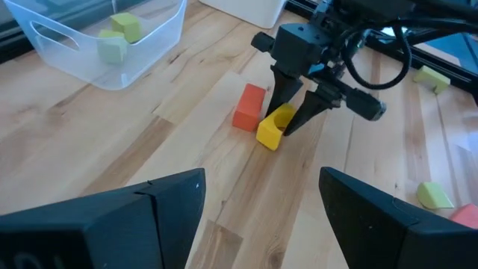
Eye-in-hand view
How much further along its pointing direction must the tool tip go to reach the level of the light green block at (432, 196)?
6.8 in
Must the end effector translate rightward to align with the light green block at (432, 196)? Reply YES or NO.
YES
